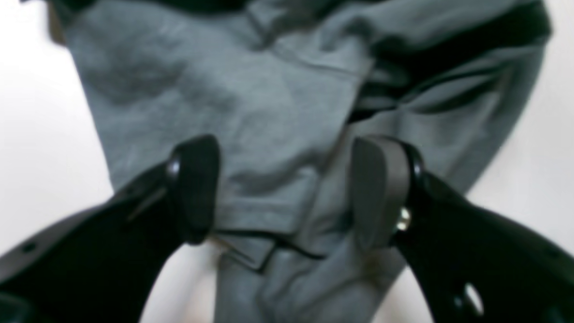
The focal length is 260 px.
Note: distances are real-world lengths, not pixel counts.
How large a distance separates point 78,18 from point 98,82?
0.106ft

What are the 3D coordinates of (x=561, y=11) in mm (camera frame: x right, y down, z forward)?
(239, -131, 225)

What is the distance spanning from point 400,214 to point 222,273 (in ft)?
0.299

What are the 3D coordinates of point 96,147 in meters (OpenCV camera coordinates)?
(-0.088, -0.007, 0.122)

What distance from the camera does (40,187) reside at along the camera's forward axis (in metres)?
0.116

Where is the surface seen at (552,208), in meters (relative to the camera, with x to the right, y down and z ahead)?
(0.203, 0.036, 0.196)

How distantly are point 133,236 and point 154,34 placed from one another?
0.097m

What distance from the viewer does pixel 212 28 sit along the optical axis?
0.137m

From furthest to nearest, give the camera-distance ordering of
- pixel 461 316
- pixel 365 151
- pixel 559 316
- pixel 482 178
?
pixel 482 178
pixel 365 151
pixel 461 316
pixel 559 316

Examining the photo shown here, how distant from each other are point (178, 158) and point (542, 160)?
10.22 inches

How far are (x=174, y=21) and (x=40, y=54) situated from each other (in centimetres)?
6.2

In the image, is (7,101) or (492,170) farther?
(492,170)

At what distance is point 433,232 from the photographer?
71 mm

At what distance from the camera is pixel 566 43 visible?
222mm

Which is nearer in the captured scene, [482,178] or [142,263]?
[142,263]

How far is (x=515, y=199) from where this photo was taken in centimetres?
18.7

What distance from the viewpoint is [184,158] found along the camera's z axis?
0.267 feet

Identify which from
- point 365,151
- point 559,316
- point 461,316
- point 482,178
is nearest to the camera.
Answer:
point 559,316

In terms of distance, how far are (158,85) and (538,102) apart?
0.892 ft

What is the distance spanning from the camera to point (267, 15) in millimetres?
134

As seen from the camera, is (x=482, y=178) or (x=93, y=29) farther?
(x=482, y=178)

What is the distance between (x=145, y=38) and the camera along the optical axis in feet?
0.395

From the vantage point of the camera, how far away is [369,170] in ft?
0.282
